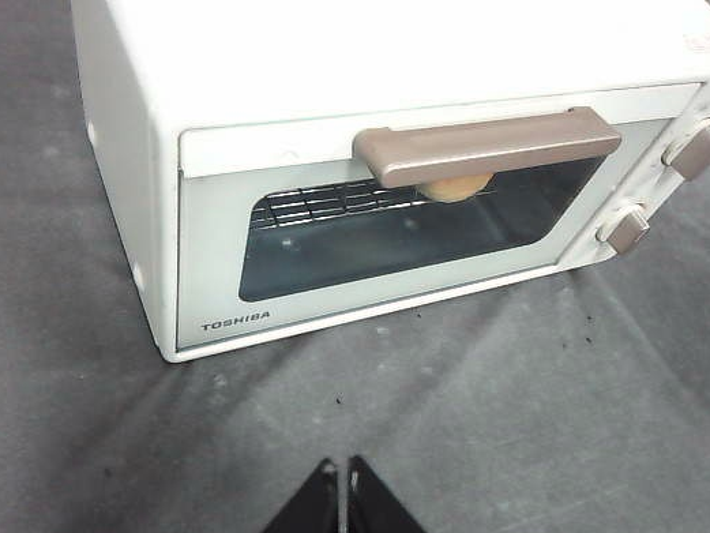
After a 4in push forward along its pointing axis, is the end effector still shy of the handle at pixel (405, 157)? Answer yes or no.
yes

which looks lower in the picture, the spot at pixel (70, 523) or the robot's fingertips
the spot at pixel (70, 523)

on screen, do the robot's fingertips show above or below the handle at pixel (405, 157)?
below

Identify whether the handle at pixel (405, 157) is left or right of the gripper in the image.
right

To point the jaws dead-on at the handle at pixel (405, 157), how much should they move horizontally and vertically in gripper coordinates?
1.0in right and 1.9in up

